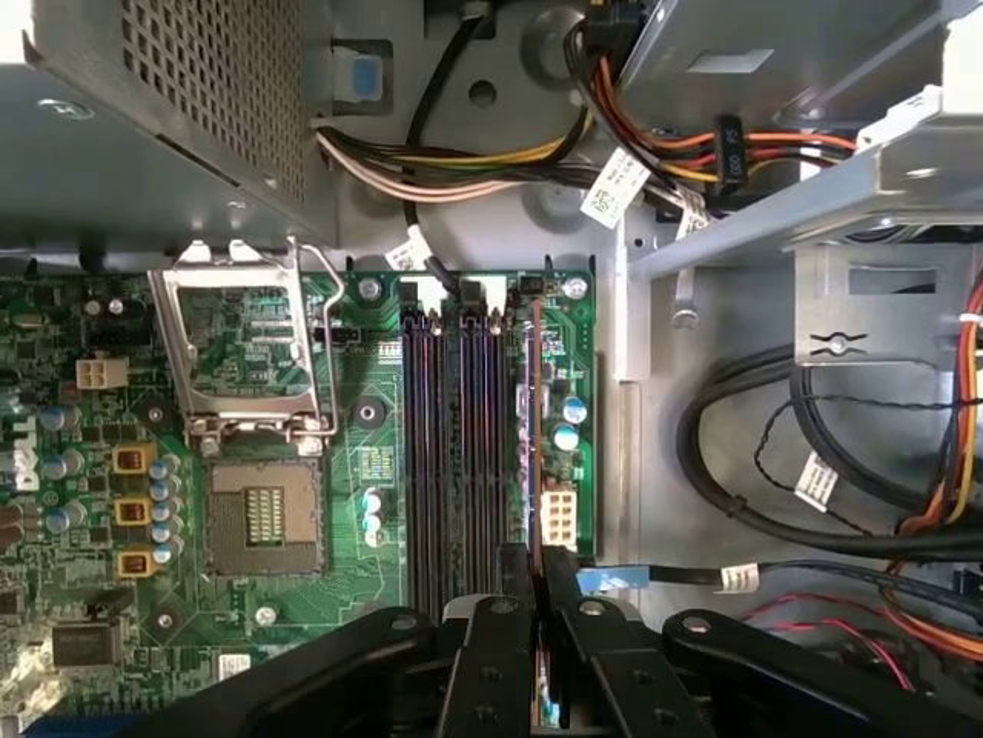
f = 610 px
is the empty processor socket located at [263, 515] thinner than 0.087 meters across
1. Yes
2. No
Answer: 1
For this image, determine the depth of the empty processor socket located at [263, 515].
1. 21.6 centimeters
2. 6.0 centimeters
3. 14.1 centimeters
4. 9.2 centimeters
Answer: 1
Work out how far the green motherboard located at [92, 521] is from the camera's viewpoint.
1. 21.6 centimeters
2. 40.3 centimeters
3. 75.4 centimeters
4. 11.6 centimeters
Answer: 1
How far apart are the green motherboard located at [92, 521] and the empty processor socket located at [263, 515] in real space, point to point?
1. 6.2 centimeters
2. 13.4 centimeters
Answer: 1
